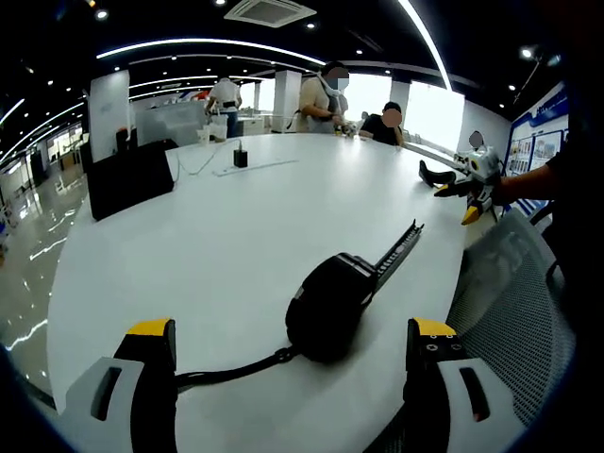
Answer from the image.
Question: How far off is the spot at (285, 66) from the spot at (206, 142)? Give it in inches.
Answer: 229.2

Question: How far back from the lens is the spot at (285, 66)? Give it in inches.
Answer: 180.1

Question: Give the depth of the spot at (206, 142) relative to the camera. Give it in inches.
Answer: 35.1

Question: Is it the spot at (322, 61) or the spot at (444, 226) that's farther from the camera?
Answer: spot at (322, 61)

